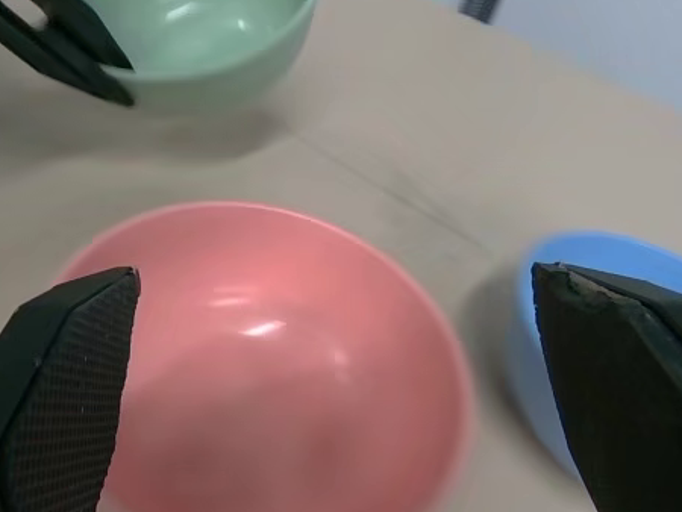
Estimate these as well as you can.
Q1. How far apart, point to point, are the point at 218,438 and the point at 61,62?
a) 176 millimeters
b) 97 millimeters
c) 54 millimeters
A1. a) 176 millimeters

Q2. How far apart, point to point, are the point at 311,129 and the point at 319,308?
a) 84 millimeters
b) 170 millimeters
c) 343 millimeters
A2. b) 170 millimeters

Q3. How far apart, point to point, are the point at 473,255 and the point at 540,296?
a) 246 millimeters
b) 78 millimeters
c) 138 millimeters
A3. a) 246 millimeters

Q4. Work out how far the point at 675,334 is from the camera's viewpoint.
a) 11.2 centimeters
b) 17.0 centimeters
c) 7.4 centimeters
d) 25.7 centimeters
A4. c) 7.4 centimeters

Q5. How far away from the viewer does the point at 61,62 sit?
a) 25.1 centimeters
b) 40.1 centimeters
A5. a) 25.1 centimeters

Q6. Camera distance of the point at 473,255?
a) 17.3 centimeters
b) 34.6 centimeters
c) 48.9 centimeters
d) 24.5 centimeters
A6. b) 34.6 centimeters

